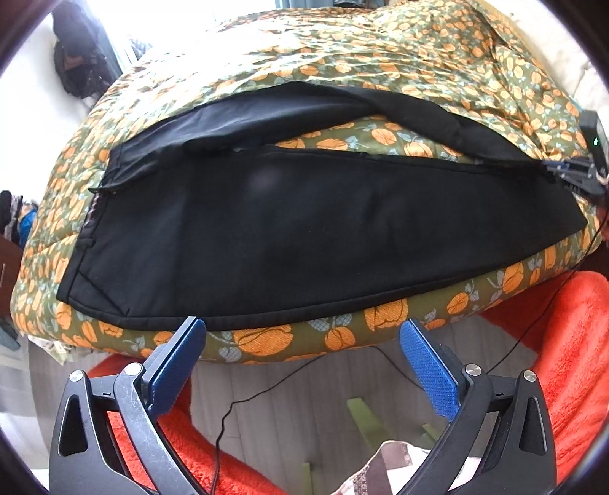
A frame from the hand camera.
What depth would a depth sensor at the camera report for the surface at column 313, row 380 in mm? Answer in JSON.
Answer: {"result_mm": 609}
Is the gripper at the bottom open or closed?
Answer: Open
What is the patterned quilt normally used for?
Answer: It is normally used to cover a bed and keep people warm.
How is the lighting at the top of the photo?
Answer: It is very bright and washed out near the top left.
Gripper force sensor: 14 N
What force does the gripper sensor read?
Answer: The gripper force sensor reads 14 N.
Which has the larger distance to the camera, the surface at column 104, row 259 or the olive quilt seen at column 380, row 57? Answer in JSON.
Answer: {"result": "olive quilt seen at column 380, row 57"}
